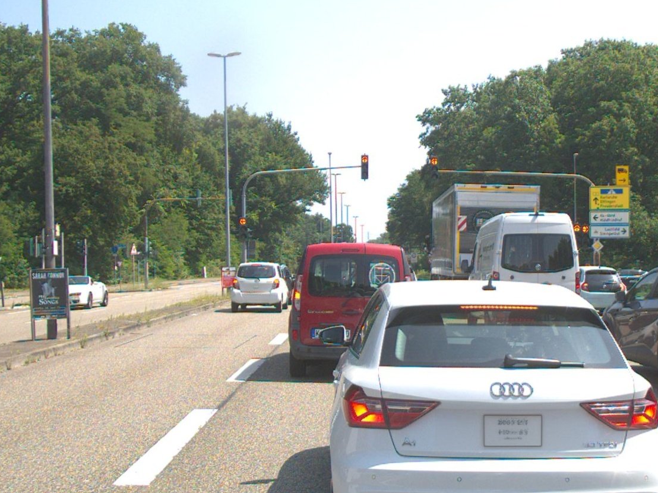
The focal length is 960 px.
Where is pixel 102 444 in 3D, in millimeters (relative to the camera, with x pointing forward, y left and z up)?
(8213, 1911, -1591)

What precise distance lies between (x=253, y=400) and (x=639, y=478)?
6.88 m

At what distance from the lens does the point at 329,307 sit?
12653mm

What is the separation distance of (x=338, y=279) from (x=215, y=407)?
201 inches

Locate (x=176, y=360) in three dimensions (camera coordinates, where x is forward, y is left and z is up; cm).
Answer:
(1526, 240, -172)

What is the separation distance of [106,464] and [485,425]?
3.88m

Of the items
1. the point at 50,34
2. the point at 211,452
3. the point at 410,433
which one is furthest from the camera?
the point at 50,34

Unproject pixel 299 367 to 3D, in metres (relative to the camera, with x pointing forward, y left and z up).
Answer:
(13.00, 0.40, -1.56)

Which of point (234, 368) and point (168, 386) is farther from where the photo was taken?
point (234, 368)

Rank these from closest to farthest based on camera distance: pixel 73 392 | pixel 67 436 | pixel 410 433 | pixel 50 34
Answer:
1. pixel 410 433
2. pixel 67 436
3. pixel 73 392
4. pixel 50 34

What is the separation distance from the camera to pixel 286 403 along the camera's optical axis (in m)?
10.7

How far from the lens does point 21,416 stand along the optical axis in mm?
9577

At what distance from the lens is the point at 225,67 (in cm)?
4280

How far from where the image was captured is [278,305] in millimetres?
30502

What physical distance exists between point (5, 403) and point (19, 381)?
1882 mm

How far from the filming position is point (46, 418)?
952cm

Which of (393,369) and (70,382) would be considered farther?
(70,382)

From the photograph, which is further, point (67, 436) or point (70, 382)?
point (70, 382)

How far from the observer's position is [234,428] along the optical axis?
29.4ft

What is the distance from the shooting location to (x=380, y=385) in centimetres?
452

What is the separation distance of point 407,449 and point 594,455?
0.87 m

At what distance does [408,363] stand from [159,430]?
15.7 feet

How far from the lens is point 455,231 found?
2861 cm
